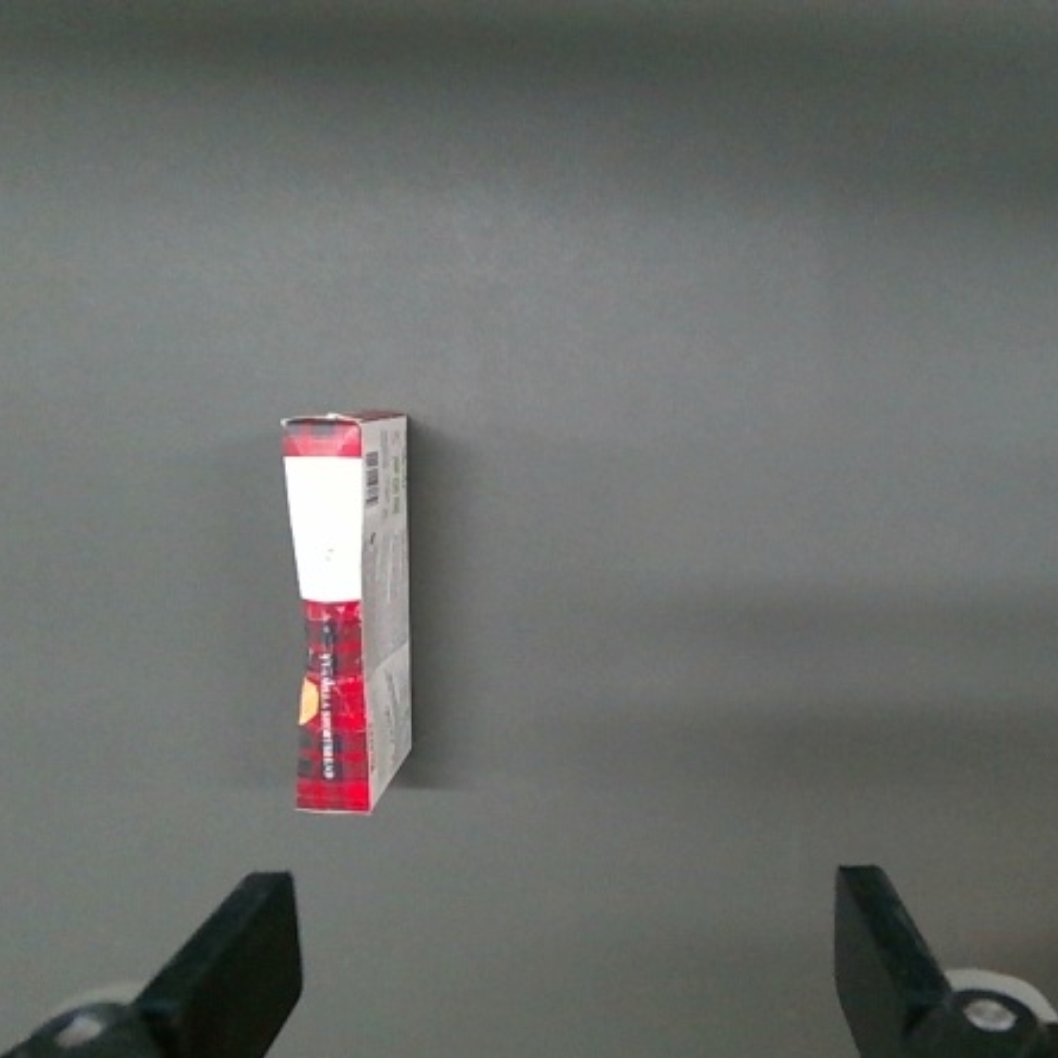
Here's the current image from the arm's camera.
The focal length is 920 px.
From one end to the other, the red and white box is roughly 20.7 cm.
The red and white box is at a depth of 43.7 cm.
